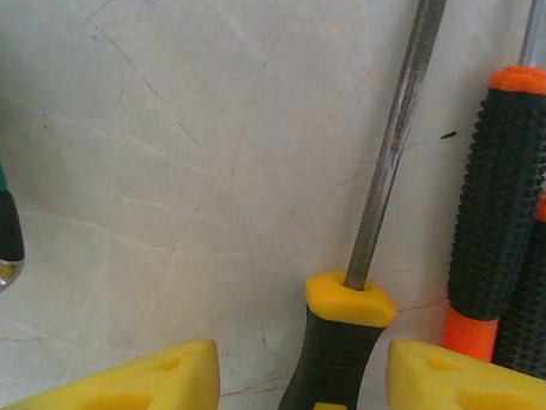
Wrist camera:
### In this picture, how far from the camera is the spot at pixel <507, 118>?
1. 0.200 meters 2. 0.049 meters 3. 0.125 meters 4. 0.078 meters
4

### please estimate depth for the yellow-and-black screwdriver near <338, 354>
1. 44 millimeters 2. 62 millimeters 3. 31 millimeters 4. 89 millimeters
4

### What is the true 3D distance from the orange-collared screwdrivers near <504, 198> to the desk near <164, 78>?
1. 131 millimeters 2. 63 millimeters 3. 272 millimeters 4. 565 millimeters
2

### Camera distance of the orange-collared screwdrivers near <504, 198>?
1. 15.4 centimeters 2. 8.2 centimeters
2

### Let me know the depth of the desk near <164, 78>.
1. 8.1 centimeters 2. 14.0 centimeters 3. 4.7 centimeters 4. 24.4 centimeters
1

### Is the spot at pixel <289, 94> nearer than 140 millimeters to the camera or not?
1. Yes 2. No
1

